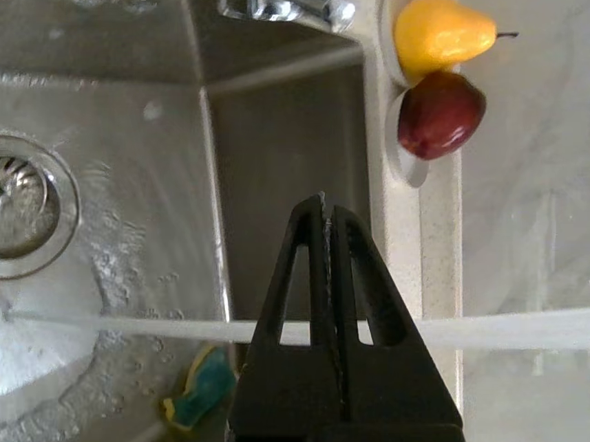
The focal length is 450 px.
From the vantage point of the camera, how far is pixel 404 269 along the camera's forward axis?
1.687ft

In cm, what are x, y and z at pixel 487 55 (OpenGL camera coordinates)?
(20.7, 17.9, -49.3)

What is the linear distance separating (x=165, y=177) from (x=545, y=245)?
0.421m

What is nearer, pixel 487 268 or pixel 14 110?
pixel 14 110

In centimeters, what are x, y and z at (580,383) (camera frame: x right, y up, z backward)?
(31.5, -18.1, -49.6)

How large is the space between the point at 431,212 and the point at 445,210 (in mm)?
17

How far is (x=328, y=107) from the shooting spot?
1.523 feet

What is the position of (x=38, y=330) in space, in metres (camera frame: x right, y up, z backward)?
(-0.219, -0.094, -0.367)

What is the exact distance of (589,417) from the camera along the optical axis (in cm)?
49.5

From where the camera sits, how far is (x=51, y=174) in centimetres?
37.6

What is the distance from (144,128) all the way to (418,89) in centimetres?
28.2

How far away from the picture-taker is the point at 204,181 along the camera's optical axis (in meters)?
0.528

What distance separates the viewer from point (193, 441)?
0.482 m

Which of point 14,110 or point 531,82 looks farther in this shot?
point 531,82

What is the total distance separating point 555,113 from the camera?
1.540ft

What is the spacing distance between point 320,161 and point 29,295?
302 mm

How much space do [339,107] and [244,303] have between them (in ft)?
0.859

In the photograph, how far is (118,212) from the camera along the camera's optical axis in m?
0.432

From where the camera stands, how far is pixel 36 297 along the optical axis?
36.6 cm

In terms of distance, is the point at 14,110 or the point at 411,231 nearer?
the point at 14,110

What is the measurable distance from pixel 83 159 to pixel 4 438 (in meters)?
0.242
